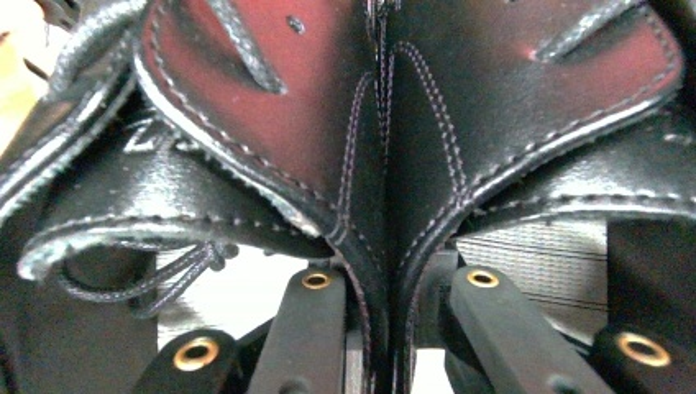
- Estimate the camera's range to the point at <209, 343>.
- 2.4 inches
